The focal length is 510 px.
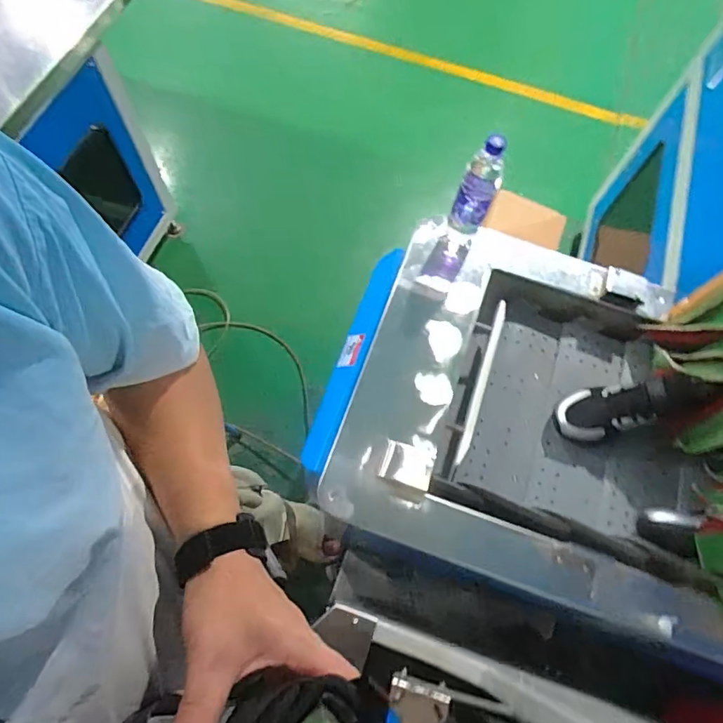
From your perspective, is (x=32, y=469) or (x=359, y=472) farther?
(x=359, y=472)

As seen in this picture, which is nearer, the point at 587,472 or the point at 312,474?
the point at 587,472

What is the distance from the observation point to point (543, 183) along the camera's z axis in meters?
2.089

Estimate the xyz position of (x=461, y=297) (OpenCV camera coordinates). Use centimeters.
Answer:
(19.6, -12.4, 98.9)

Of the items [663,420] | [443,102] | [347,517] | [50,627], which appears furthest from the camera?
[443,102]

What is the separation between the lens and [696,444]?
82.5cm

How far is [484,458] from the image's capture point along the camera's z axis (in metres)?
0.888

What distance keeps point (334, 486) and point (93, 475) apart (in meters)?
0.533

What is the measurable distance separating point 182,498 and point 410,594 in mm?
1023

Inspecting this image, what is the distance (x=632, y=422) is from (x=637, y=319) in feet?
0.737

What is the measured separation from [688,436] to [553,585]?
0.340 meters

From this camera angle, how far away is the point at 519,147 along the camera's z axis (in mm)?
1991

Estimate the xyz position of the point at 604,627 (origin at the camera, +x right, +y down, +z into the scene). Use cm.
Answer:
(46.6, 51.2, 97.3)

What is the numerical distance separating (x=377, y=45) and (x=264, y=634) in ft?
6.774

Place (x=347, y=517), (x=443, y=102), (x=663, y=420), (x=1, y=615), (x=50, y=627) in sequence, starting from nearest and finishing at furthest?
(x=1, y=615)
(x=50, y=627)
(x=347, y=517)
(x=663, y=420)
(x=443, y=102)

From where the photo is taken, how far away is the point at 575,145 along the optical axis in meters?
1.941

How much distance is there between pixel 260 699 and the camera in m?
0.283

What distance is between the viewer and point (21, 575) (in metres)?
0.250

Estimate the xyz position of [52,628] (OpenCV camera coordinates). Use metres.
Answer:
(-0.182, 0.157, 0.298)

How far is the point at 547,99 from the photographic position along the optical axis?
1.836 meters

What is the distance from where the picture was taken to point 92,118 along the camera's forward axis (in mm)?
1167

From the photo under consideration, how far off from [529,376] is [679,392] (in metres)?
0.245
